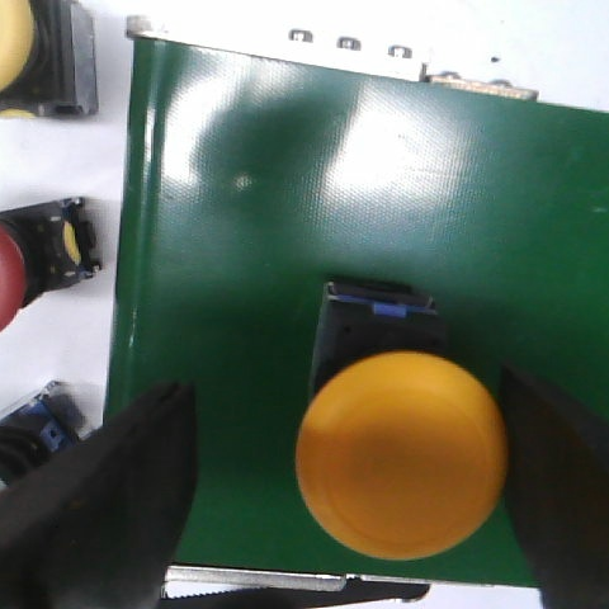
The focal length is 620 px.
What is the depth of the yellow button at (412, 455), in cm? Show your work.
Physical size ≈ 4.0 cm
Edges: (296, 455), (506, 455)
Apparent size = 506 - 296 = 210 px
Depth = focal length · physical size / apparent size = 620 · 4.0 / 210 = 11.8 cm
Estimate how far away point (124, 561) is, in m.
0.088
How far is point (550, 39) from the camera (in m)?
0.240
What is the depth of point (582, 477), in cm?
9.0
